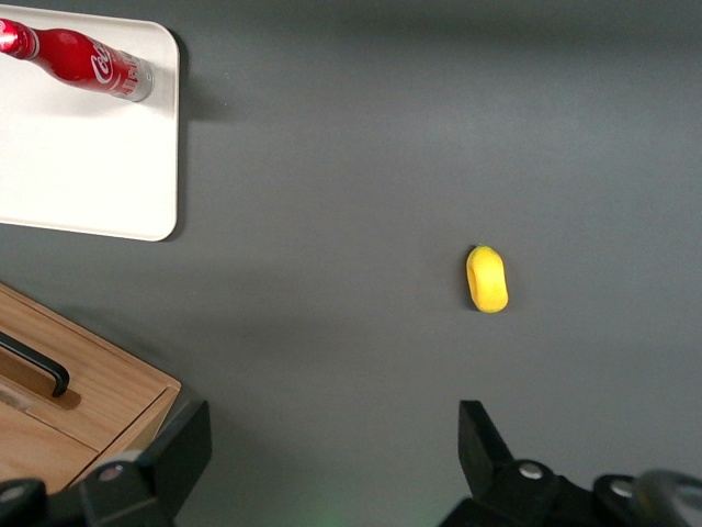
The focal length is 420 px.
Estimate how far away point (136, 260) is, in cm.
57.7
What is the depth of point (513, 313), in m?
0.57
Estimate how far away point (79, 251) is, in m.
0.58
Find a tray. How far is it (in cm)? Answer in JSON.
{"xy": [88, 165], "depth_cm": 54.9}
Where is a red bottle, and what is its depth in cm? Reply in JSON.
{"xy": [83, 62], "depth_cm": 40.8}
